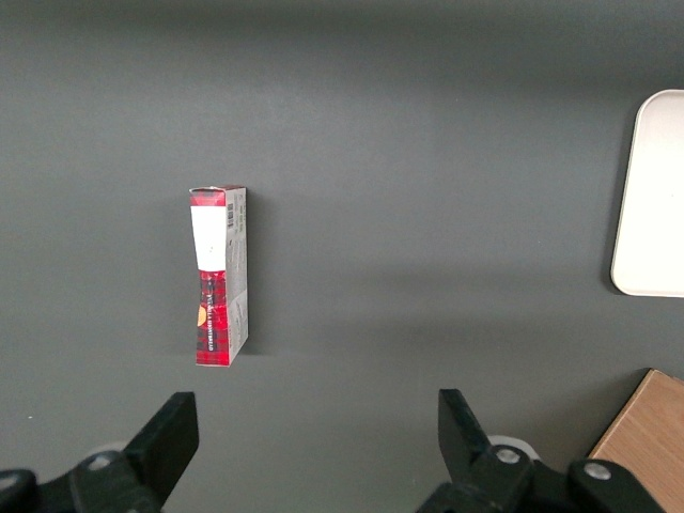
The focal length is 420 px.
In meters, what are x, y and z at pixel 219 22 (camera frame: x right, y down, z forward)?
(-0.149, -0.284, 0.489)

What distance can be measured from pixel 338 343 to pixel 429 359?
0.128 metres

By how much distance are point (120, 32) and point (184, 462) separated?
0.538 meters

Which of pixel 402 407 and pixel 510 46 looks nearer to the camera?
pixel 510 46

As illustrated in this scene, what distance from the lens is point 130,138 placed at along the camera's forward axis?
512 millimetres

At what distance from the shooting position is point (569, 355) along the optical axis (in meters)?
0.573

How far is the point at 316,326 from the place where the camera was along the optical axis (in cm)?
56.2

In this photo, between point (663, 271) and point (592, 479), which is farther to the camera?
point (663, 271)

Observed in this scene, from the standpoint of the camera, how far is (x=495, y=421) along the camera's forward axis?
60.4 centimetres

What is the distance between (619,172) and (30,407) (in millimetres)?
857

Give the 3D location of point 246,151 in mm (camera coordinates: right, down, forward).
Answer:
(-123, -139, 517)

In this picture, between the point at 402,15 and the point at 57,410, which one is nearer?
the point at 402,15

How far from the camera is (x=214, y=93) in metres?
0.504

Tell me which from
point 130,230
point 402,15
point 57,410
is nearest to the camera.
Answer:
point 402,15

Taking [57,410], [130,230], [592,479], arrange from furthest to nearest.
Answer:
1. [57,410]
2. [130,230]
3. [592,479]

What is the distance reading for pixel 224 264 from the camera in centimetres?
44.8

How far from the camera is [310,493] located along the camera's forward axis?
0.609m

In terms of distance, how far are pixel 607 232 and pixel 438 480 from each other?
43.3 centimetres

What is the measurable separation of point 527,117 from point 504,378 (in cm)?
35.1

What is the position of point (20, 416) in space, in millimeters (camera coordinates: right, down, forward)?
(-457, 217, 582)

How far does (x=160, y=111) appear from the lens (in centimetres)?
50.7

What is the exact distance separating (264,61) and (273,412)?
0.462 m

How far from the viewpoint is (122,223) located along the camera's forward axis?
0.532 m
